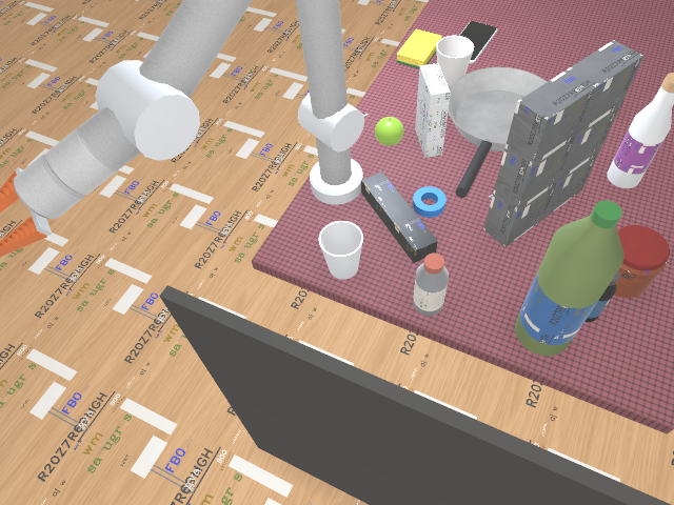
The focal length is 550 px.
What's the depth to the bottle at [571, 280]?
69 cm
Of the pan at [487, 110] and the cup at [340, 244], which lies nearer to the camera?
the cup
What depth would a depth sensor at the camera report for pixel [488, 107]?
120 cm
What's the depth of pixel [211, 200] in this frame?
196 cm
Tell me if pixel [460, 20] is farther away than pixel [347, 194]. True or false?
true
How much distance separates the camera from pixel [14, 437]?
151 cm
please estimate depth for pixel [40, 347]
166 cm
